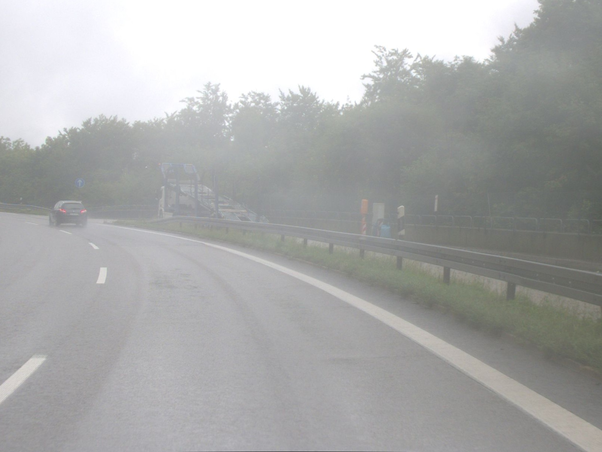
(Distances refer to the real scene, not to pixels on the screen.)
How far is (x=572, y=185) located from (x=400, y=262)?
25288 mm

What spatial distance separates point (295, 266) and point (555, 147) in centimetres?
2395

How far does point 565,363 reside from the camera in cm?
1195

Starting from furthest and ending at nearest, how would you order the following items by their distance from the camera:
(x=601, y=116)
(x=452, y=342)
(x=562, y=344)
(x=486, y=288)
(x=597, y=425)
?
(x=601, y=116), (x=486, y=288), (x=452, y=342), (x=562, y=344), (x=597, y=425)

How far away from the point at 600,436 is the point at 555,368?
3.43m

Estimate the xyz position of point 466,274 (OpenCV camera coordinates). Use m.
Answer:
(2.68, 0.78, 20.89)

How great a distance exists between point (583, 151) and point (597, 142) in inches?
39.3

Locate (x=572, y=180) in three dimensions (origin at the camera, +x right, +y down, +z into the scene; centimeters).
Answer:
(1043, -173, 4971)

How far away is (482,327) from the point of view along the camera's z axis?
1573 cm

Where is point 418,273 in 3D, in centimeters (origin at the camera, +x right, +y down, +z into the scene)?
(213, 86, 2344)

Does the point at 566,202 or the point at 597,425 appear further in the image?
the point at 566,202

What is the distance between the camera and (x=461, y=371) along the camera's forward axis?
11947 mm

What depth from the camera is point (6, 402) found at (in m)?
9.94

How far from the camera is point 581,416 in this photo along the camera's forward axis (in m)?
9.10

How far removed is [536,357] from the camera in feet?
42.1

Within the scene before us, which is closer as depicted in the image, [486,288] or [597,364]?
[597,364]

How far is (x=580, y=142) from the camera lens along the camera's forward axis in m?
49.3

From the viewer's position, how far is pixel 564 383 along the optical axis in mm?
10746

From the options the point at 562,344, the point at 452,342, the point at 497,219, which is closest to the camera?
the point at 562,344

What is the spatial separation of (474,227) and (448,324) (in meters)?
31.3

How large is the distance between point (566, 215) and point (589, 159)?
92.6 inches

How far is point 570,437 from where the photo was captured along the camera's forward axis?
8.57 m

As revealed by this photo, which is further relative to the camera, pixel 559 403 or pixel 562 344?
pixel 562 344
